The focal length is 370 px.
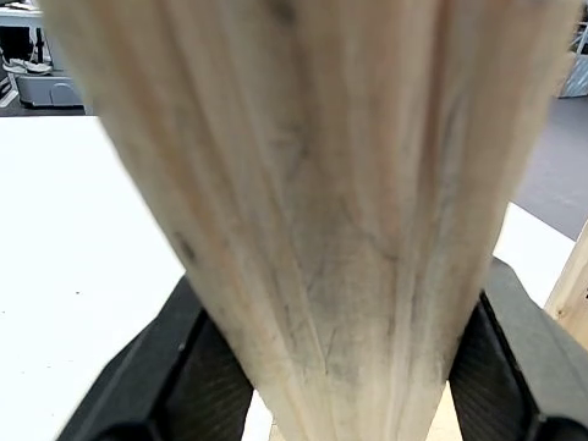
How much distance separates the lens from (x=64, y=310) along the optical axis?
29.5cm

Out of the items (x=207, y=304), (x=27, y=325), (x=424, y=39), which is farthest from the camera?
(x=27, y=325)

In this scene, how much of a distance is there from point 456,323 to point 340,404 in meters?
0.030

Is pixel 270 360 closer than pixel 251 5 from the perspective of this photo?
No

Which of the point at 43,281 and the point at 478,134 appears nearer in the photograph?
the point at 478,134

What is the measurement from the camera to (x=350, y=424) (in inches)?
3.05

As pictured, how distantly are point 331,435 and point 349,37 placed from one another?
8.0 centimetres

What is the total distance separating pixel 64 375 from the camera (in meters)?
0.249

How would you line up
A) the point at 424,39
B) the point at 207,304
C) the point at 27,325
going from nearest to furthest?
the point at 424,39 → the point at 207,304 → the point at 27,325

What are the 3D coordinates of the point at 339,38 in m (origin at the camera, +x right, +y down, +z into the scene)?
(0.006, -0.022, 0.046)

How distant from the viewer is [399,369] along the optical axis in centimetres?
6.6

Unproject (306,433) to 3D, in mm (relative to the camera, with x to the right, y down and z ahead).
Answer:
(3, 49, 84)

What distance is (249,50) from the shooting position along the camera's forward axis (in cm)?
4.8

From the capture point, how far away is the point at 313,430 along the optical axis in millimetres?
83

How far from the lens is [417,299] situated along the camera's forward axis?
5.8cm

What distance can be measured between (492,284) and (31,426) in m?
0.260

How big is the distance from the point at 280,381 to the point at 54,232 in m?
0.373

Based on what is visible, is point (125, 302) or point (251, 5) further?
point (125, 302)

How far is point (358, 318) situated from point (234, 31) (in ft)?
0.147

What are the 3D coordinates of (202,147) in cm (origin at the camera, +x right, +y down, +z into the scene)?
(-1.2, -1.0, 5.3)

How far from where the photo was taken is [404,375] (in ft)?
0.220

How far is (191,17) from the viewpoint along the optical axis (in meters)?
0.047

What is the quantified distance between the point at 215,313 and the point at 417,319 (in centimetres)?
3.4
